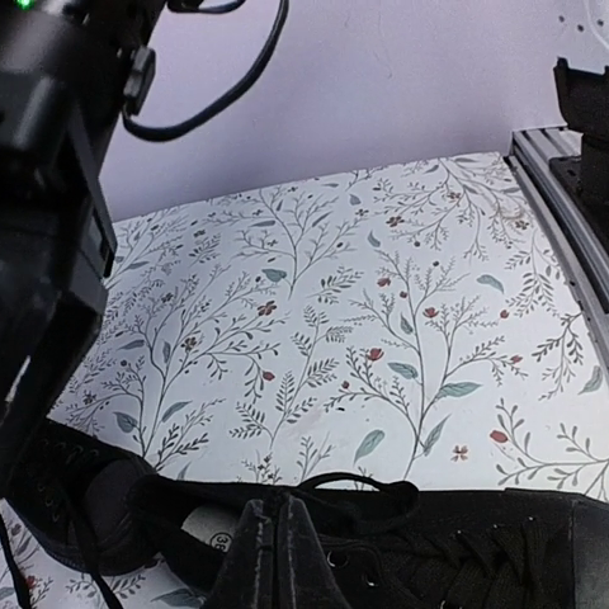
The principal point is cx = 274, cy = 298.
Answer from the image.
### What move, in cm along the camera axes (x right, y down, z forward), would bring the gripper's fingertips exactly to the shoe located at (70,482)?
(-12.5, 6.1, 13.5)

